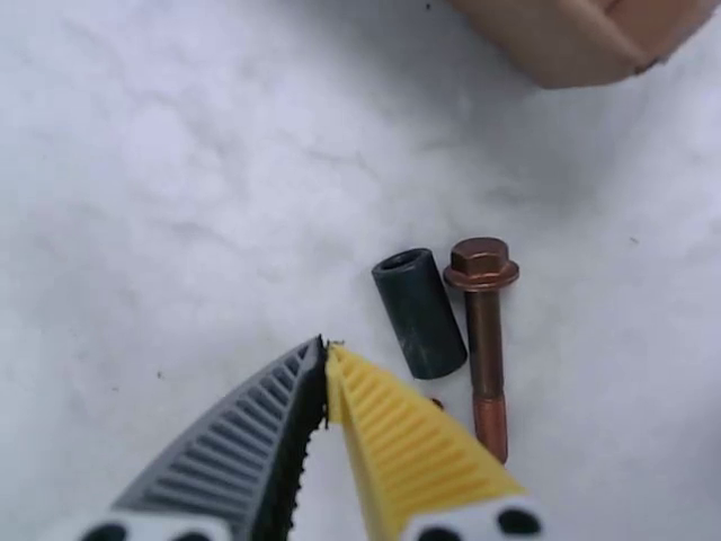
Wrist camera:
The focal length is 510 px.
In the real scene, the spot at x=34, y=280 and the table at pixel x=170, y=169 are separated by 0.058 m, point to point.
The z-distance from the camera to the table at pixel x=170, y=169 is 0.147 m.
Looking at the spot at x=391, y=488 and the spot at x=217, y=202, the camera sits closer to the spot at x=391, y=488.
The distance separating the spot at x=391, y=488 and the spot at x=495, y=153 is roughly 0.094 m.
